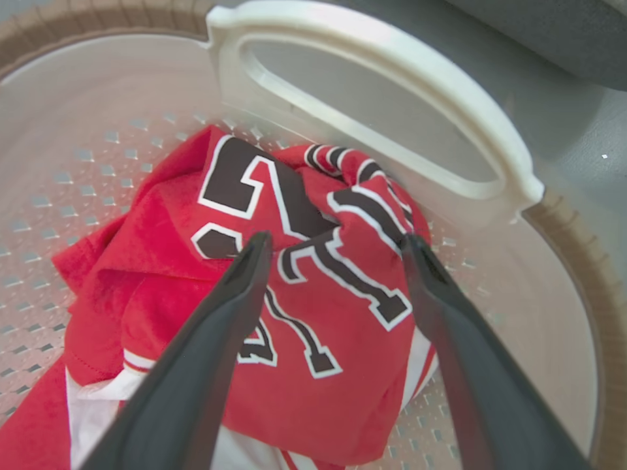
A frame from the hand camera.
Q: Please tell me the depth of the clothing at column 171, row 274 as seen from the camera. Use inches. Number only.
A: 6.0
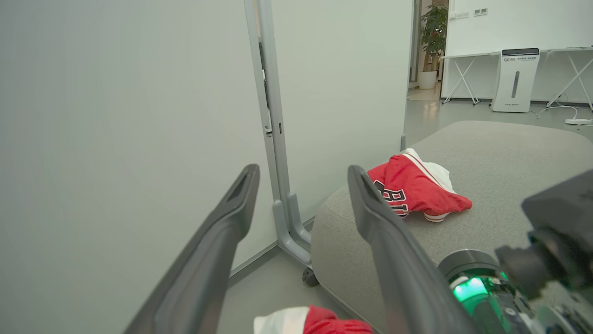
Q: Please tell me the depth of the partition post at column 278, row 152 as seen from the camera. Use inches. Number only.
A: 29.6
